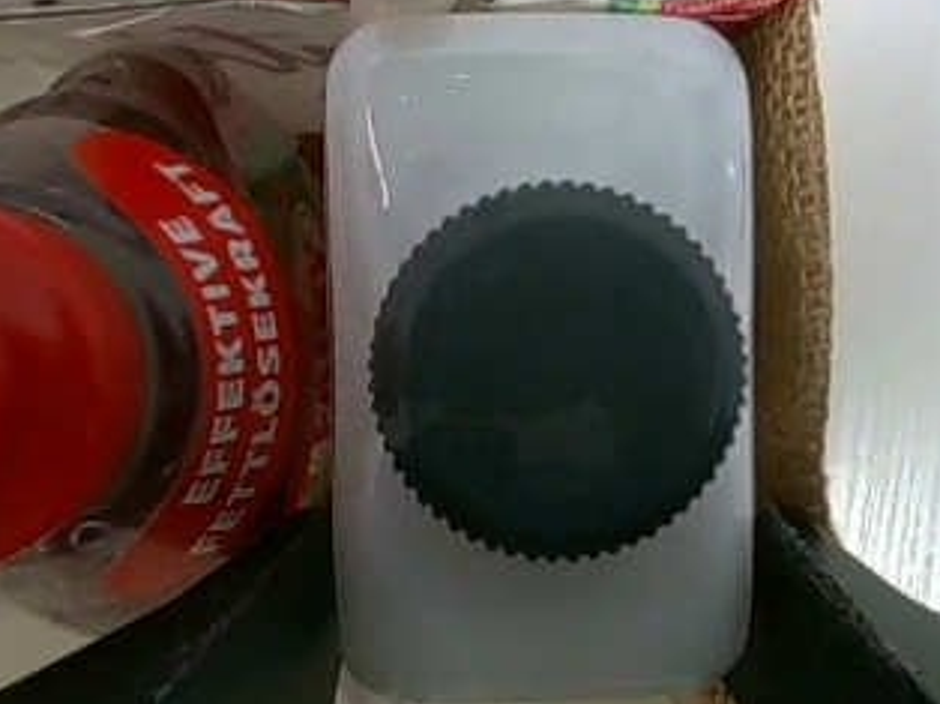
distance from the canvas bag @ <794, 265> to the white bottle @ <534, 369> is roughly 4.3 cm
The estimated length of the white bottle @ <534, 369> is 7.1 cm.
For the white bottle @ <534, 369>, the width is 4.2 cm.
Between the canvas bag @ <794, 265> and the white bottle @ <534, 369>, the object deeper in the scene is the canvas bag.
